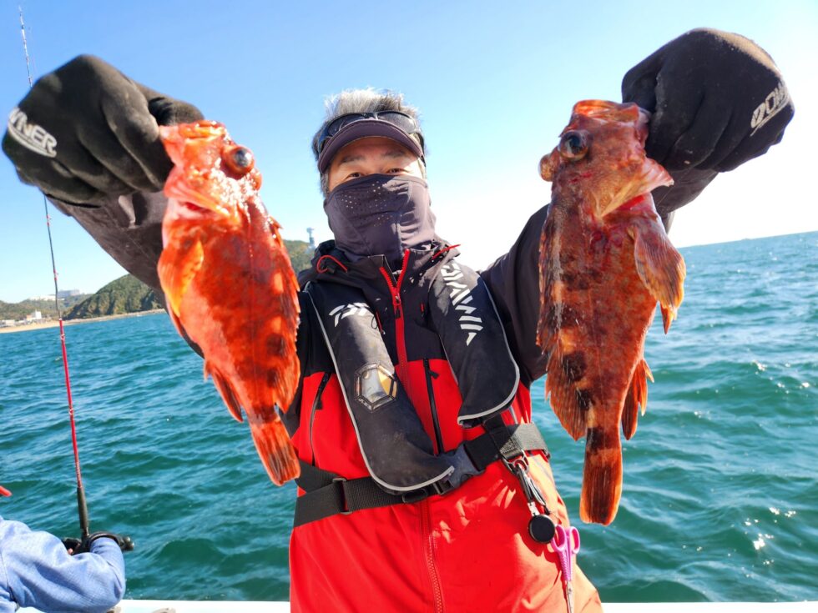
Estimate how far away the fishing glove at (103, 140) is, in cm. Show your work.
Opposite edges: (19, 101), (168, 175)
True size ≈ 14.1 cm
Apparent size = √((168 - 19)² + (175 - 101)²) = 166 px
Focal length ≈ 540 px
Distance from the camera = focal length × true size / apparent size = 540 × 14.1 / 166 = 45.9 cm
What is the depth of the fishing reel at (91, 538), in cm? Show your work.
Opposite edges: (63, 543), (132, 540)
True size ≈ 16.0 cm
Apparent size = √((132 - 63)² + (543 - 540)²) = 69 px
Distance from the camera = focal length × true size / apparent size = 540 × 16.0 / 69 = 125.2 cm
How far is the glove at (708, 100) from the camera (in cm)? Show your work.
Opposite edges: (646, 149), (784, 81)
True size ≈ 13.4 cm
Apparent size = √((784 - 646)² + (149 - 81)²) = 154 px
Distance from the camera = focal length × true size / apparent size = 540 × 13.4 / 154 = 47.0 cm
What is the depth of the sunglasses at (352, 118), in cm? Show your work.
Opposite edges: (319, 135), (423, 135)
True size ≈ 17.8 cm
Apparent size = 423 - 319 = 104 px
Distance from the camera = focal length × true size / apparent size = 540 × 17.8 / 104 = 92.4 cm
